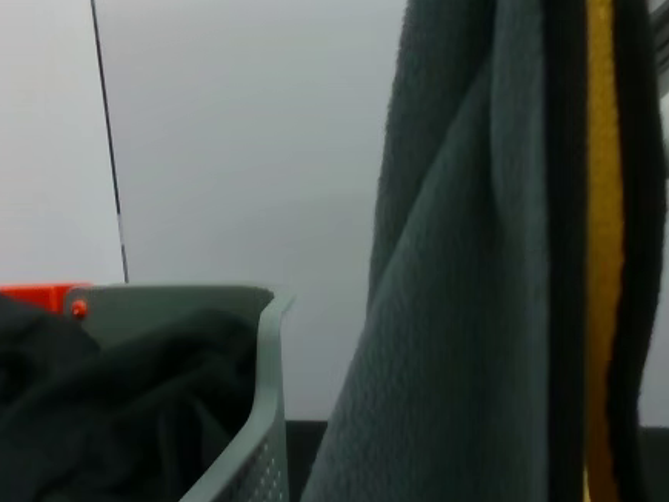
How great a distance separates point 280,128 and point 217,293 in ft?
1.121

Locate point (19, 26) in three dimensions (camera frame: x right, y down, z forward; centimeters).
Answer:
(-22.6, -16.1, 67.1)

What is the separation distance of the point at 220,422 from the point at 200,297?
103mm

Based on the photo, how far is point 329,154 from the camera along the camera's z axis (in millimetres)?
769

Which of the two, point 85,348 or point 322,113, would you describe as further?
point 322,113

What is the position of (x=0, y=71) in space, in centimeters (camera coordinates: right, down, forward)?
(-23.1, -12.4, 64.8)

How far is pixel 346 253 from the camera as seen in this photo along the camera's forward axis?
78.3cm

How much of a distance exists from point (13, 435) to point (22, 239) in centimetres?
34.7

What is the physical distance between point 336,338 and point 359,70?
225 mm

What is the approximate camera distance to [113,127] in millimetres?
787

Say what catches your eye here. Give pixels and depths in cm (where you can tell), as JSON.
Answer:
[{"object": "storage box", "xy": [252, 485], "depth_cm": 35.0}, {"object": "towel", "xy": [482, 331]}]

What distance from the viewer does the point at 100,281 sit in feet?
2.535

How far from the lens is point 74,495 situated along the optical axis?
329mm

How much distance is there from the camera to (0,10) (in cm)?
65.1

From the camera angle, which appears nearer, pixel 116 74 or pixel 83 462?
pixel 83 462

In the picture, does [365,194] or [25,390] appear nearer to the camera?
[25,390]

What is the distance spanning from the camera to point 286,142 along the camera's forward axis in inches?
30.38

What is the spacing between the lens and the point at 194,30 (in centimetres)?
76.4
